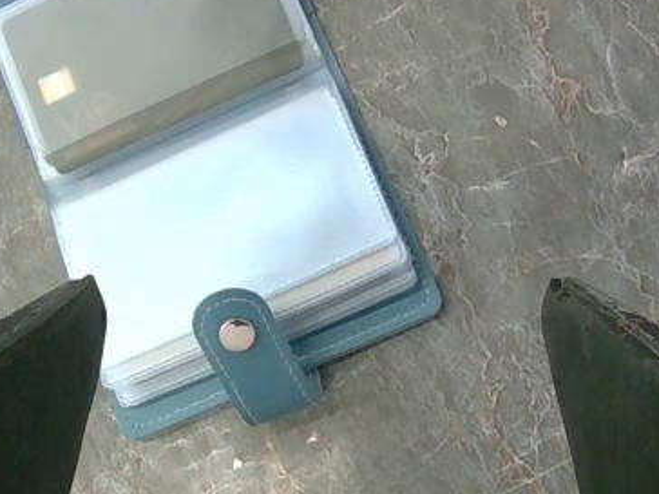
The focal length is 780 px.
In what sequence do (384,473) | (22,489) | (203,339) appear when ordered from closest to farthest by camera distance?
(22,489) < (203,339) < (384,473)

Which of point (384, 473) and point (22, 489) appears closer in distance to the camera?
point (22, 489)

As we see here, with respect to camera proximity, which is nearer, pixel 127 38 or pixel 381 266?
pixel 381 266

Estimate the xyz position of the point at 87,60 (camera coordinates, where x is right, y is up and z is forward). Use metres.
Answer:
(-0.076, 0.059, 0.242)

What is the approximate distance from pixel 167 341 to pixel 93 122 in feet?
0.237

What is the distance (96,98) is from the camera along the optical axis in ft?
0.790

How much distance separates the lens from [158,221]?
0.232 m

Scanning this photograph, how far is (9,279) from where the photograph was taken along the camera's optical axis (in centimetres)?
25.4

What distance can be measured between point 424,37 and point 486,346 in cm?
9.6

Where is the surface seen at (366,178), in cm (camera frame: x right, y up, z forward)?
(1.1, 2.0, 22.3)

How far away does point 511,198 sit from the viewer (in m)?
0.230

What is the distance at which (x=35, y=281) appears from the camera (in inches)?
9.93

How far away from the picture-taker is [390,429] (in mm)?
229

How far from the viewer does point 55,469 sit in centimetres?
12.4

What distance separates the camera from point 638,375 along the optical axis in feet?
0.346

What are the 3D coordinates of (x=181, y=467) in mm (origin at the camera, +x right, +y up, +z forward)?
(-44, -66, 238)

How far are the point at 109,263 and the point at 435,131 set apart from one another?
10.5cm

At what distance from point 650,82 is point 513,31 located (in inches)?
1.69

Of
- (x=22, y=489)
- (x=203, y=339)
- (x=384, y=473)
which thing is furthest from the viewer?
(x=384, y=473)

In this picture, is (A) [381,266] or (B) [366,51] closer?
(A) [381,266]

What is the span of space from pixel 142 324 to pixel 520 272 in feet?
0.363

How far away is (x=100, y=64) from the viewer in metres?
0.241

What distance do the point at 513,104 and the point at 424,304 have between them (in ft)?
0.217
